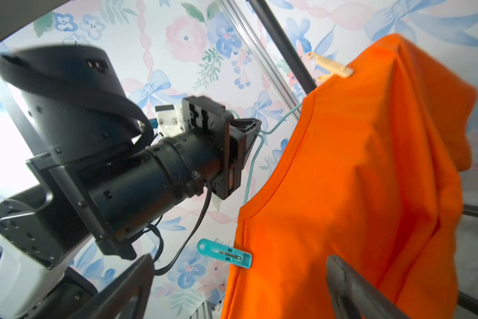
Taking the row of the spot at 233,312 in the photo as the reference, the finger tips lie above it.
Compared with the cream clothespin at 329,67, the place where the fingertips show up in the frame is lower.
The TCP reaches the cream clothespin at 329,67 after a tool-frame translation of 11.7 cm to the right, 8.5 cm up and 21.4 cm forward.
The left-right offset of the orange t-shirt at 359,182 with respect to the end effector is 11.2 cm to the right.
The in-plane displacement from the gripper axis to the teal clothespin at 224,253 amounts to 1.8 cm to the left and 6.0 cm down.
